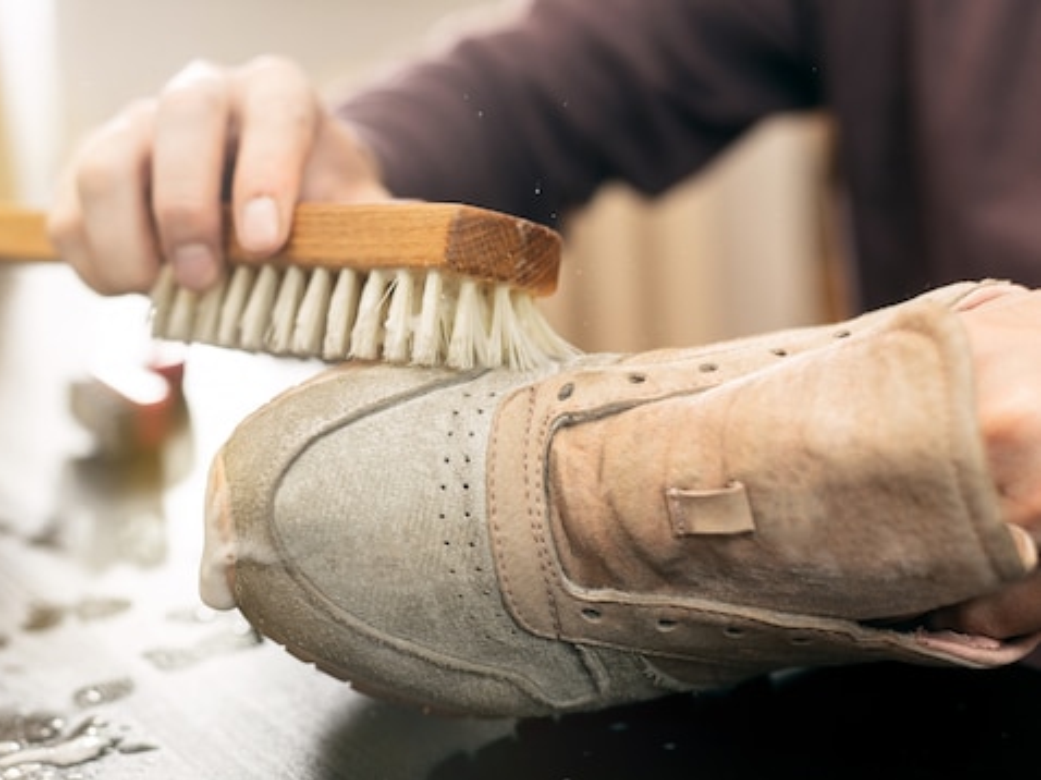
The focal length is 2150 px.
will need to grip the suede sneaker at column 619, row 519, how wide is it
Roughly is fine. ~92 millimeters.
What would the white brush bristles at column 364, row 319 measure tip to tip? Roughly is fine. ~125 millimeters.
